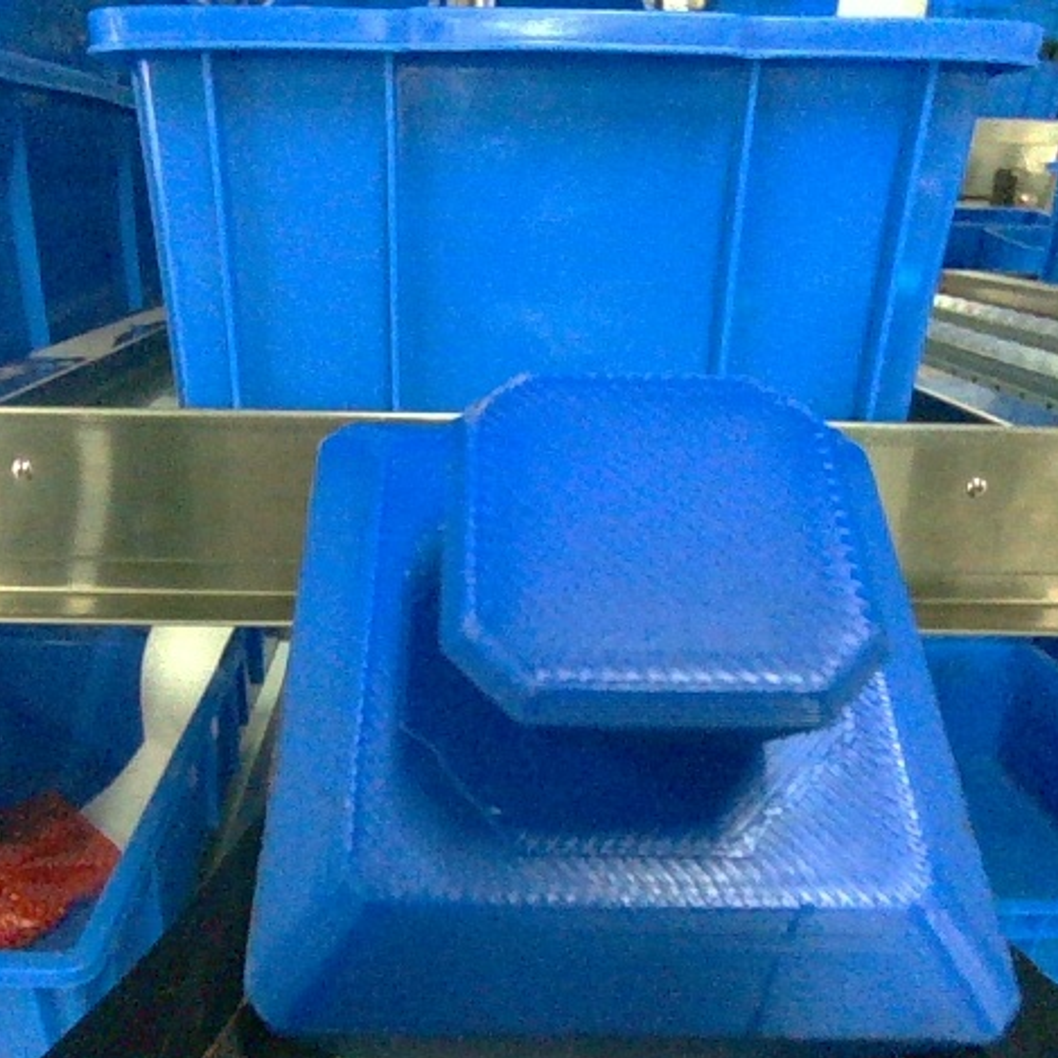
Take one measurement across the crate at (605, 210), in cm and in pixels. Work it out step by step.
Actual span ≈ 31.0 cm
Opposite edges: (154, 204), (948, 216)
Apparent span = sqrt((948 - 154)^2 + (216 - 204)^2) = 794 px
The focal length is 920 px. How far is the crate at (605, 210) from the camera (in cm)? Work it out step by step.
Depth = focal length * actual span / apparent span = 920 * 31.0 / 794 = 35.9 cm
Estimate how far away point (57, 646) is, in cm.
100.5
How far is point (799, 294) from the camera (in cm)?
36.7
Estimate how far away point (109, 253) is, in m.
0.629
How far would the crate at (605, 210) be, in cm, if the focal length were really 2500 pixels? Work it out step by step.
Depth = focal length * actual span / apparent span = 2500 * 31.0 / 794 = 97.6 cm
